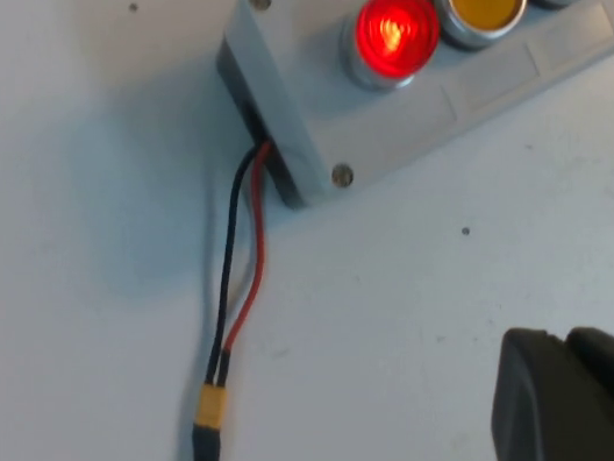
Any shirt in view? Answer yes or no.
no

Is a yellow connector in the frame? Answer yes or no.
yes

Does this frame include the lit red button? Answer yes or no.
yes

